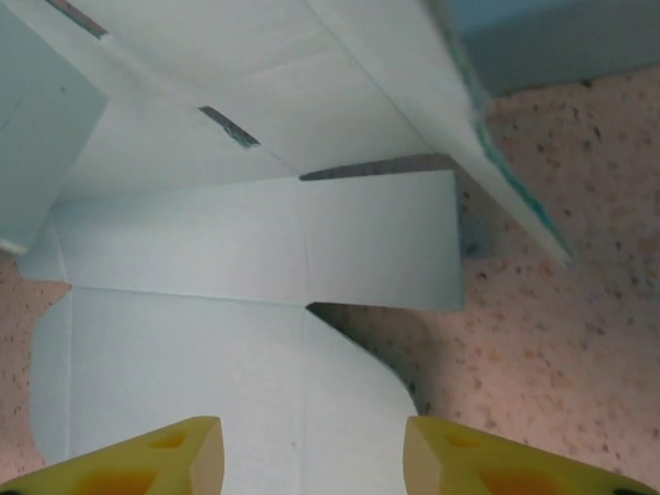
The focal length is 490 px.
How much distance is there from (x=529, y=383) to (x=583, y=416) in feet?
0.05

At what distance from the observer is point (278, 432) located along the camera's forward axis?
16.1 cm

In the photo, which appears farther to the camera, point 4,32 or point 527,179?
point 527,179

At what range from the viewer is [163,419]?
0.19 metres

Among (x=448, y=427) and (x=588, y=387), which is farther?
(x=588, y=387)

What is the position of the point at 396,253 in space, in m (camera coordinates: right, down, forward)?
(0.020, 0.002, 0.147)

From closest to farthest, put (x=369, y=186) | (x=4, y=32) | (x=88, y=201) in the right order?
(x=4, y=32), (x=369, y=186), (x=88, y=201)

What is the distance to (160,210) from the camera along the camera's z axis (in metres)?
0.20

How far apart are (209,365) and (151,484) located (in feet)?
0.39

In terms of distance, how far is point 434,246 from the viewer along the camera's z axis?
5.56 inches

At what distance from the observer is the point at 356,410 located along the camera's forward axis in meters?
0.15

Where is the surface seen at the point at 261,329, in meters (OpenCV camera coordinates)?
(-0.025, 0.029, 0.172)

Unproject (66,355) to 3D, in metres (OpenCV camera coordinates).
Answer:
(-0.125, 0.051, 0.222)

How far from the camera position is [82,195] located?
22.2 centimetres

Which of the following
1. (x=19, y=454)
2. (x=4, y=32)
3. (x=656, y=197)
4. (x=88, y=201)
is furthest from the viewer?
(x=19, y=454)

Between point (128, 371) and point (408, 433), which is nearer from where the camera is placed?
point (408, 433)

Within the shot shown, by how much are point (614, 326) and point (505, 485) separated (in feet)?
0.24

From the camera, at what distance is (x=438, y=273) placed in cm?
14.0

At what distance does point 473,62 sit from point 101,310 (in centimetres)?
18.3

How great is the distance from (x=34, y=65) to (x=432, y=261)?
0.349 ft

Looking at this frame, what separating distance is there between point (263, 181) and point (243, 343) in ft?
0.19

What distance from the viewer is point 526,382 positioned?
0.442 ft

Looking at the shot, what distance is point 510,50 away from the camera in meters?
0.14
